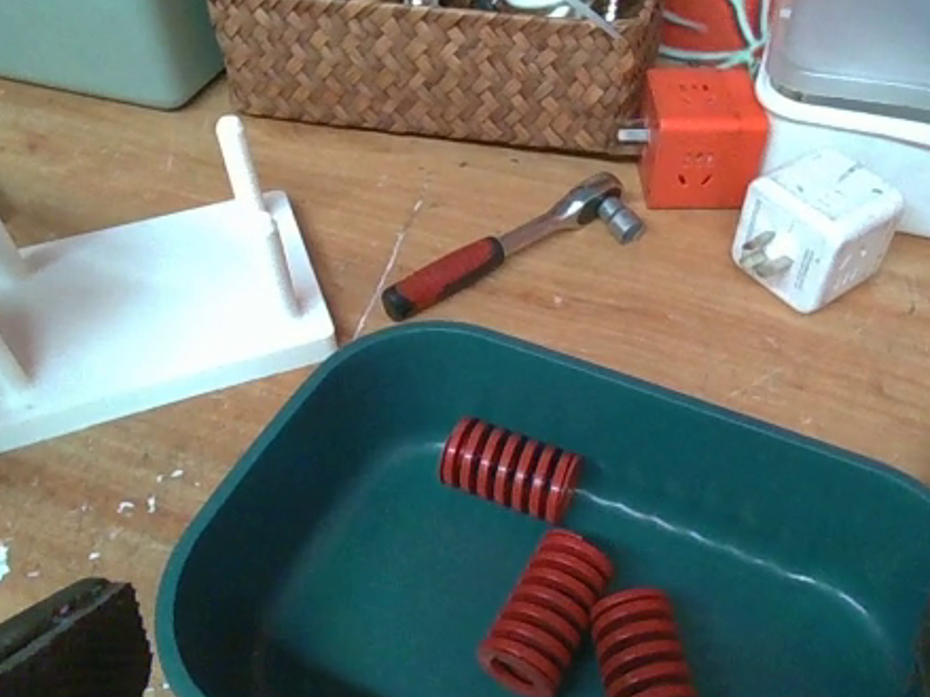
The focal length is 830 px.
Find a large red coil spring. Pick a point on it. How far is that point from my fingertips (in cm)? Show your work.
Where the fingertips would meet: at (530, 614), depth ≈ 9.6 cm
Large red coil spring: at (494, 462), depth ≈ 32.1 cm
Ahead = object depth - fingertip depth = 32.1 - 9.6 = 22.5 cm
Right of the fingertips ≈ -1.2 cm
Down from the fingertips ≈ 1.8 cm
Total distance = √(ahead² + right² + down²) = √(22.5² + (-1.2)² + 1.8²) = 22.6 cm
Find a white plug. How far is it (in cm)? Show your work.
Location: (818, 217)
Edges: (771, 290), (856, 163)
Size in the image = √((856 - 771)² + (290 - 163)²) = 153 px
Physical size ≈ 7.5 cm
Depth = focal length × physical size / size in the image = 830 × 7.5 / 153 = 40.7 cm
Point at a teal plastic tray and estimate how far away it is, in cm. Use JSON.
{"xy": [340, 583], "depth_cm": 31.0}
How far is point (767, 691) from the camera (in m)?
0.29
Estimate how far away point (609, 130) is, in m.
0.48
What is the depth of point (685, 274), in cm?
44.0
